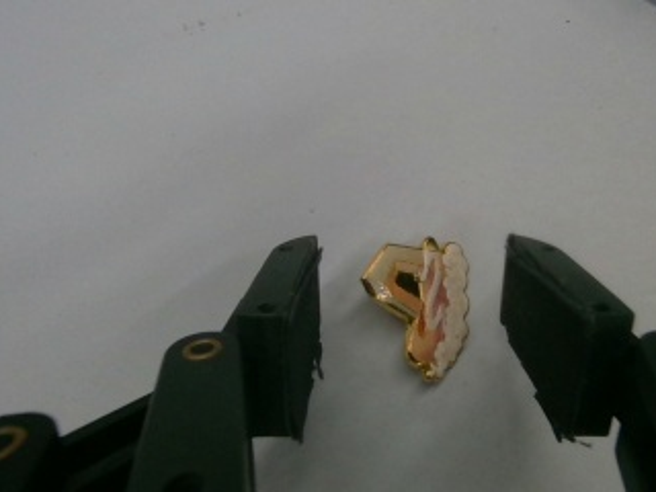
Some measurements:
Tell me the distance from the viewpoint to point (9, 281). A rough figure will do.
0.13m
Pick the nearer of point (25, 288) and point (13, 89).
point (25, 288)
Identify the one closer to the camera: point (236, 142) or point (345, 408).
point (345, 408)
